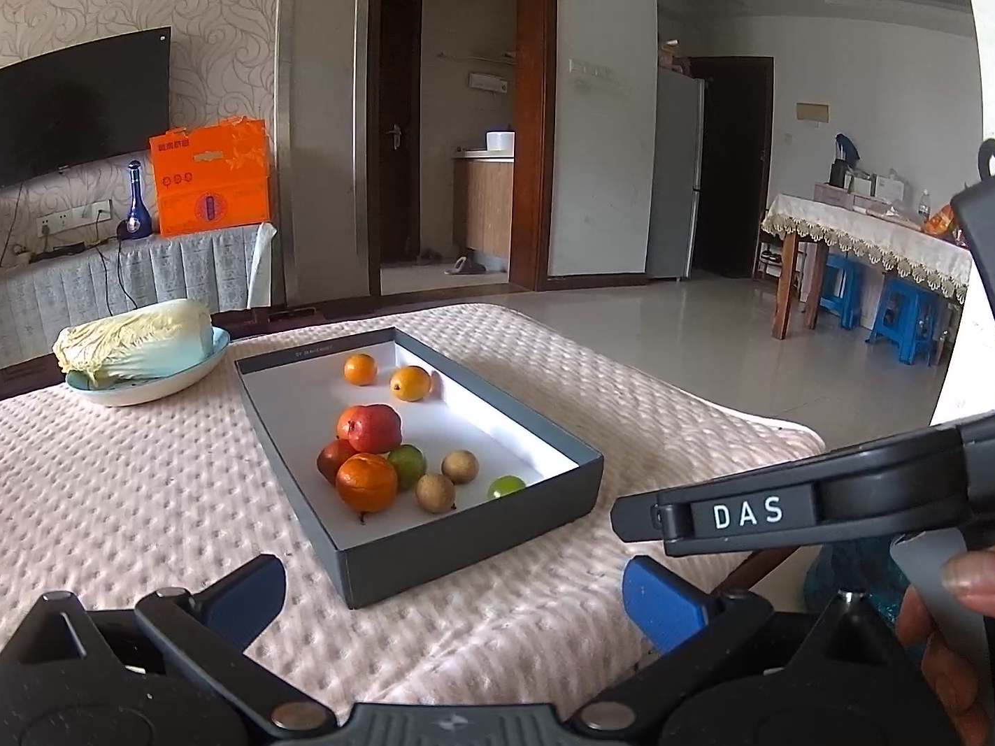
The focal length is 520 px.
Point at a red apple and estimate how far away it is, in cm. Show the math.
Position in the image: (377, 424)
Edge pixels: (347, 428), (401, 428)
Size in the image = 401 - 347 = 54 px
True size ~ 3.5 cm
Distance from the camera = focal length * true size / size in the image = 520 * 3.5 / 54 = 33.7 cm
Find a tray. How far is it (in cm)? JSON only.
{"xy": [295, 392], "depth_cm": 47.8}
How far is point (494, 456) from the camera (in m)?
0.388
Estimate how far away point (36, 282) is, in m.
1.306
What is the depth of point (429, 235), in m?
3.584
